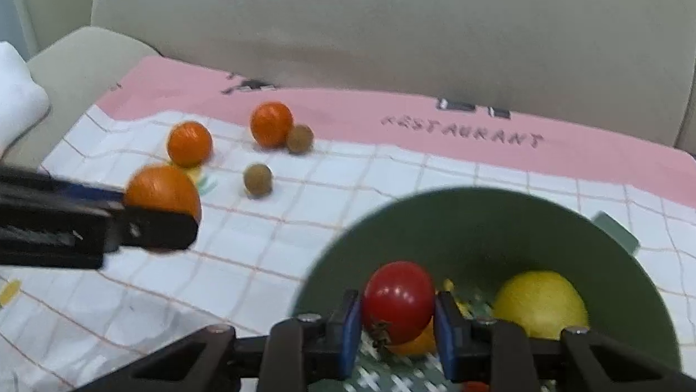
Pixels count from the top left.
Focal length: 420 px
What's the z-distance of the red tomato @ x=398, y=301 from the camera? 14 centimetres
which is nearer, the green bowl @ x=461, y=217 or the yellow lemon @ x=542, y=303 the yellow lemon
